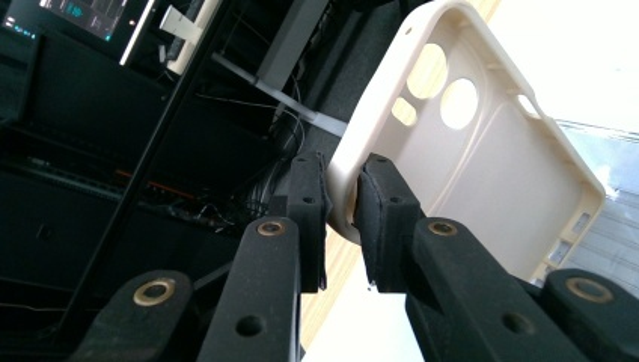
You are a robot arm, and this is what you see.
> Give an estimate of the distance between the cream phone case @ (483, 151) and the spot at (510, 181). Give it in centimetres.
2.9 cm
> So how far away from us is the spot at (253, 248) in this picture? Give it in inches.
2.7 in
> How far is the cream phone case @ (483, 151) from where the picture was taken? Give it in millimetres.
137 mm
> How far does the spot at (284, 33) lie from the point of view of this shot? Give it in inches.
58.9 in
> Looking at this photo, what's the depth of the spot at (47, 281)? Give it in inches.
50.1 in
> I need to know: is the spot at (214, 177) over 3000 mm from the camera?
no
